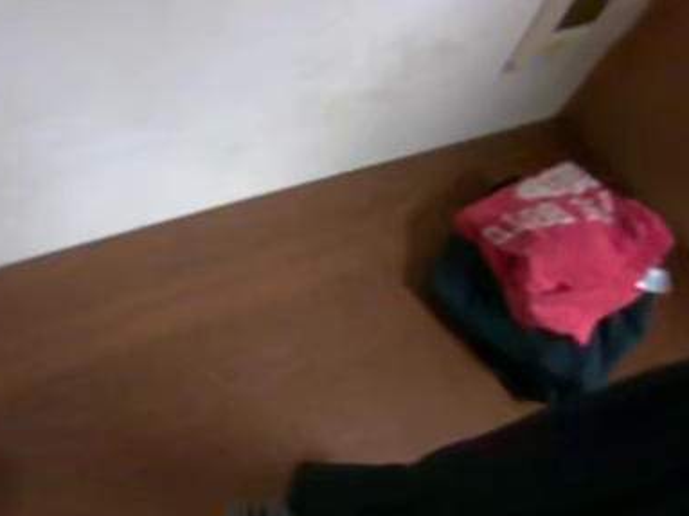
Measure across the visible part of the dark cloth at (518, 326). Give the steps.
Actual size ~ 22.4 cm
Opposite edges: (432, 300), (620, 357)
Apparent size = sqrt((620 - 432)**2 + (357 - 300)**2) = 196 px
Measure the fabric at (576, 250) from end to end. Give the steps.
Actual size ~ 19.4 cm
Opposite edges: (531, 178), (615, 312)
Apparent size = sqrt((615 - 531)**2 + (312 - 178)**2) = 158 px
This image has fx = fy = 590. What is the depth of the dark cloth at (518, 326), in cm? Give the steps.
Depth = focal length * actual size / apparent size = 590 * 22.4 / 196 = 67.4 cm
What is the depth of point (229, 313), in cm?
67.9
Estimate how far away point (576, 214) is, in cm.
67.0
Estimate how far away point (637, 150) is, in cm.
88.8
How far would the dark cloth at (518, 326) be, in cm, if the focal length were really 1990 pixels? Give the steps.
Depth = focal length * actual size / apparent size = 1990 * 22.4 / 196 = 227.4 cm
